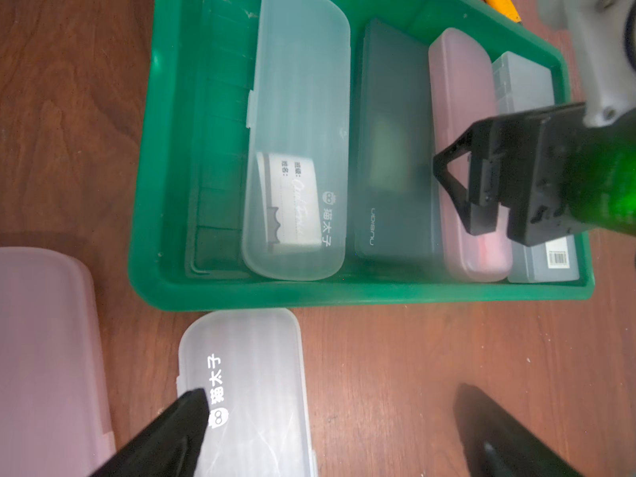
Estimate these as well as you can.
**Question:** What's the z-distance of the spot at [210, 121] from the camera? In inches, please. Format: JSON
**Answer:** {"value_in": 7.7}

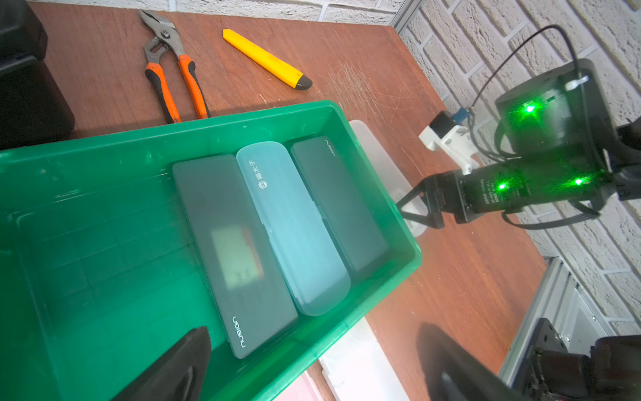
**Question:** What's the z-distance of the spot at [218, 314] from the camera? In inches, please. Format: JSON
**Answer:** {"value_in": 8.5}

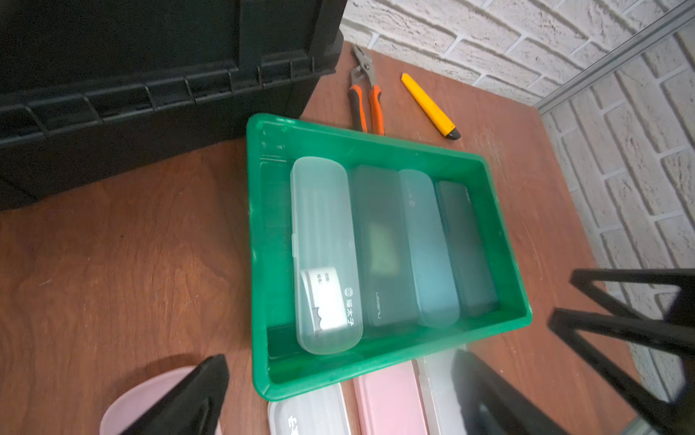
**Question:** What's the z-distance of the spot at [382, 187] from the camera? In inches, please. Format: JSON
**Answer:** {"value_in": 13.4}

